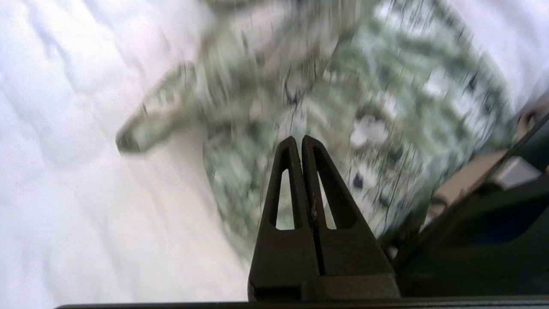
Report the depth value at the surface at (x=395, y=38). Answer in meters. Roughly 0.396 m.
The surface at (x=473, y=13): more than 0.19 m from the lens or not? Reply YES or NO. YES.
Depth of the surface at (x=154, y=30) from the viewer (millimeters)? Roughly 361 mm.
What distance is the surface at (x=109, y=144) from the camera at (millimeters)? Roughly 331 mm.
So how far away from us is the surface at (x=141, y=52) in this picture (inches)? Roughly 14.0 in.
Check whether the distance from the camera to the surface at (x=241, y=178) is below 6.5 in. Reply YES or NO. NO.
